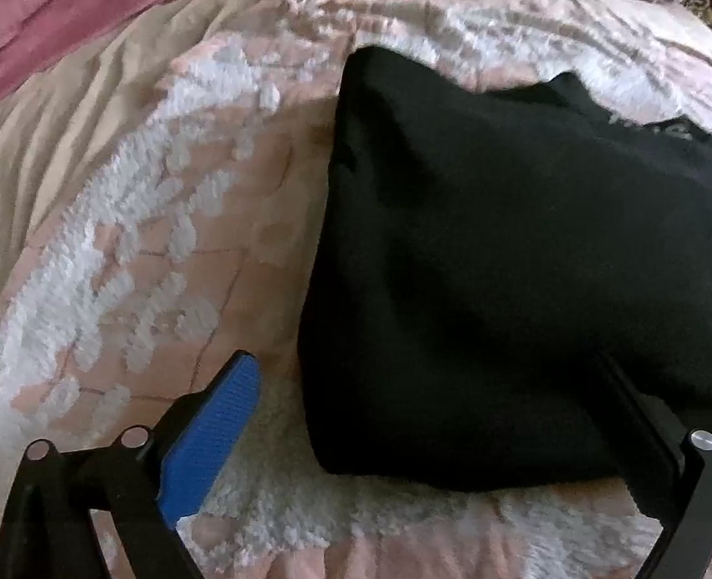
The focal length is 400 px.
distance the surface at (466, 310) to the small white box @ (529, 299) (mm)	not in the image
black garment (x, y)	(546, 275)
